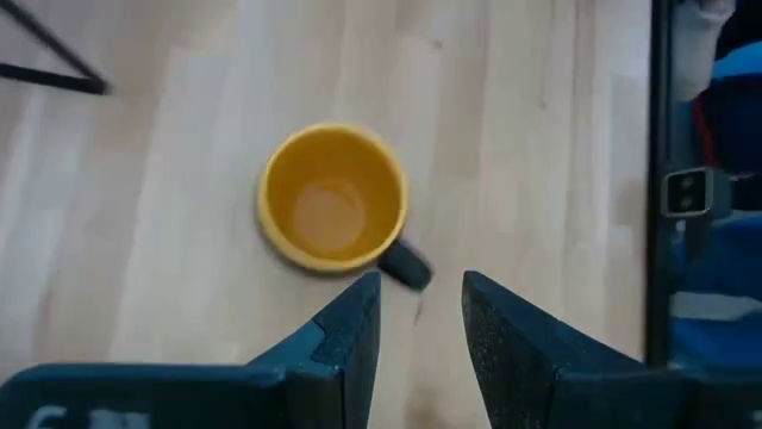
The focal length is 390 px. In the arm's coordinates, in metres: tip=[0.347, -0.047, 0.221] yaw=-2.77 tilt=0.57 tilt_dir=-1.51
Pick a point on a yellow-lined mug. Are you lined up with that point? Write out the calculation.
Yellow-lined mug: pixel (331, 192)
Spot straight below the gripper: (346, 290)
Offset right in the picture ≈ -0.017 m
Offset up in the picture ≈ 0.071 m
Picture right, in the arm's axes = (cos(yaw), sin(yaw)) = (cos(-2.77), sin(-2.77)) = (-0.932, -0.363)
Picture up, in the arm's axes = (-sin(yaw), cos(yaw)) = (0.363, -0.932)
Move = offset right × picture right + offset up × picture up = -0.017 × (-0.932, -0.363) + 0.071 × (0.363, -0.932) = (0.042, -0.060) m
Target = tip + move = (0.347, -0.047) + (0.042, -0.060) = (0.389, -0.107) m
Distance to move = √(0.042² + (-0.060)²) = 0.073 m
Lined up (within 0.02 m)? 0.073 ≥ 0.02, so no
